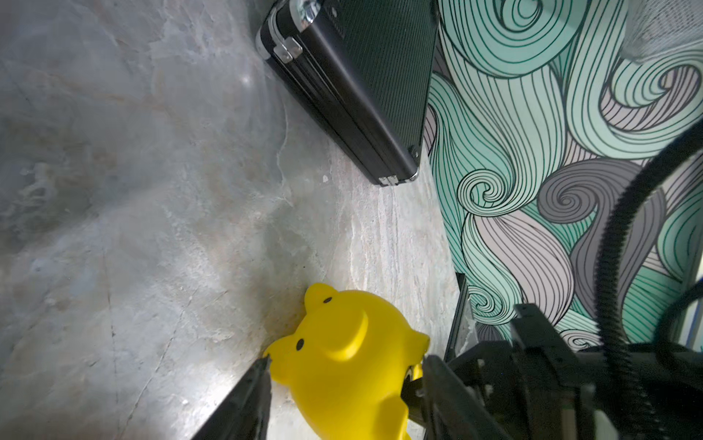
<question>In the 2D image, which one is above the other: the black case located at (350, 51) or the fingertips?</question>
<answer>The black case located at (350, 51)</answer>
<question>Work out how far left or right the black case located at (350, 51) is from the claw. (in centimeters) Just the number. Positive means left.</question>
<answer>-0.3</answer>
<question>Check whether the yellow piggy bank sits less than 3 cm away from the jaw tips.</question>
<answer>No</answer>
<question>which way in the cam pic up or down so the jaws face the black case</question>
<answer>up</answer>
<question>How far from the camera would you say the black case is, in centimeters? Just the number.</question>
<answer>20.7</answer>
